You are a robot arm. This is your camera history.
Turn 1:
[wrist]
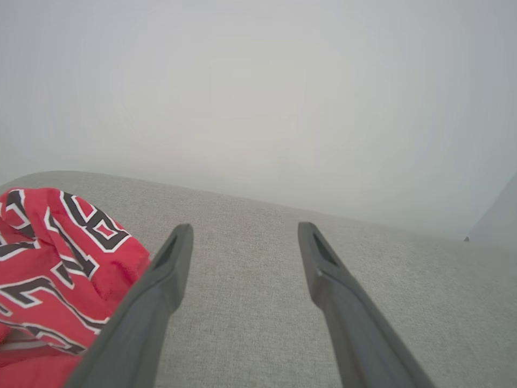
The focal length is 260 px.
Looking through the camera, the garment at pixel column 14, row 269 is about 6 inches away.
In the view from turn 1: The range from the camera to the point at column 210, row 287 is 10 inches.
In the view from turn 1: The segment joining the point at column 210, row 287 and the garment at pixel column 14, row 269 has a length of 6 inches.
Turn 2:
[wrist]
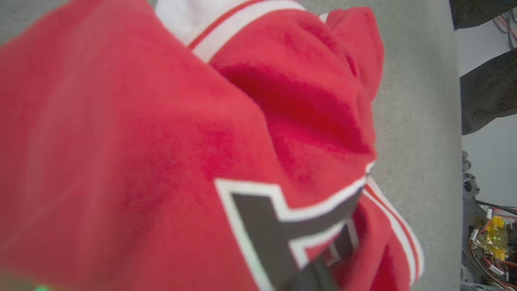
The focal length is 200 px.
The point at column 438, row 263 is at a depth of 6 inches.
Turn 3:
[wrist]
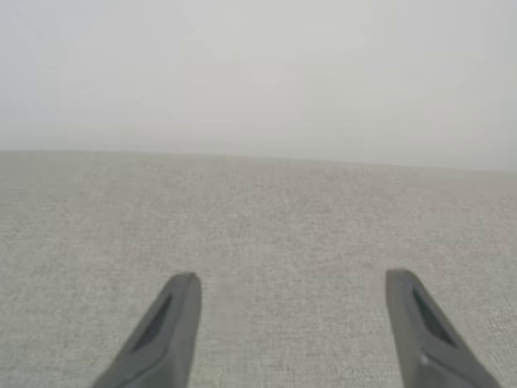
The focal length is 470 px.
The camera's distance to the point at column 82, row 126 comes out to 23 inches.
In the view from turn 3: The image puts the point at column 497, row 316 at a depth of 11 inches.
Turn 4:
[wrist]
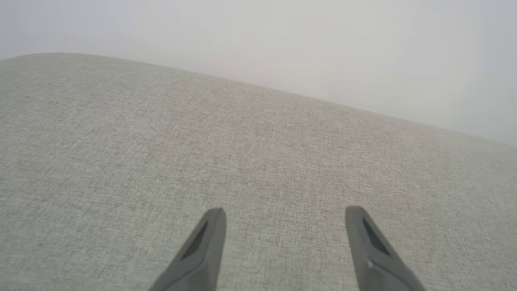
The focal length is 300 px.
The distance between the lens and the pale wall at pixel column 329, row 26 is 19 inches.
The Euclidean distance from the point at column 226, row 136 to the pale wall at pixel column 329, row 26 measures 12 inches.
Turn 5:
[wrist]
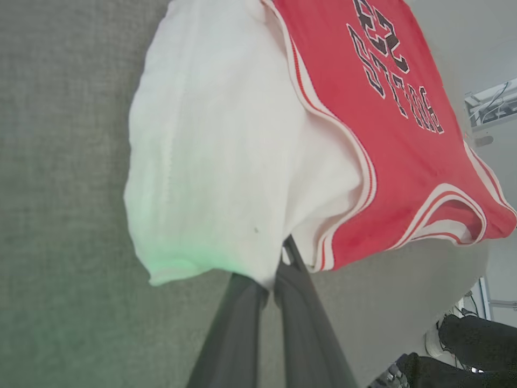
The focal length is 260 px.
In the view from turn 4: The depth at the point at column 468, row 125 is 21 inches.
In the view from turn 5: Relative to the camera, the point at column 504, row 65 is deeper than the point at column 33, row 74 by 29 inches.
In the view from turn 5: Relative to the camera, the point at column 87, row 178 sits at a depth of 5 inches.
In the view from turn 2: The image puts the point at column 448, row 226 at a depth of 7 inches.
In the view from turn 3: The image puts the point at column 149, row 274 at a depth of 12 inches.
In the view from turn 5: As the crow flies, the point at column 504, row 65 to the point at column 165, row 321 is 49 inches.
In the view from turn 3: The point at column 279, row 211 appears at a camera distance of 14 inches.
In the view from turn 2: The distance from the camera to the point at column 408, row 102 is 7 inches.
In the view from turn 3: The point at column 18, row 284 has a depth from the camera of 11 inches.
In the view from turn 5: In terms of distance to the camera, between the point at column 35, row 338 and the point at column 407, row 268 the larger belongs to the point at column 407, row 268.
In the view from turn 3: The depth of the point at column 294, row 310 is 11 inches.
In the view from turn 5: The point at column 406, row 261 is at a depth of 11 inches.
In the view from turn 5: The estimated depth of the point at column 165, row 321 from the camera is 5 inches.
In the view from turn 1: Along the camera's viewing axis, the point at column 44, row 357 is 5 inches out.
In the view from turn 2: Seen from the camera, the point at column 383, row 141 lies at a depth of 7 inches.
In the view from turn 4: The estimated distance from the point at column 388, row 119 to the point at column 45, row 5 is 22 inches.
